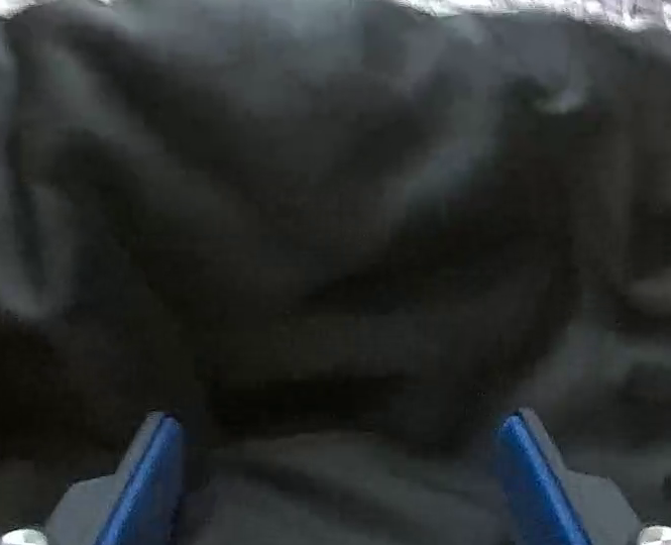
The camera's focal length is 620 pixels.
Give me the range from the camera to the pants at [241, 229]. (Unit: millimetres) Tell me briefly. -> Around 132 mm.
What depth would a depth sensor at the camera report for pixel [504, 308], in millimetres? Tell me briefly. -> It's about 145 mm away.
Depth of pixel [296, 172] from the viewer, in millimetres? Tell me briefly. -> I'd estimate 136 mm.
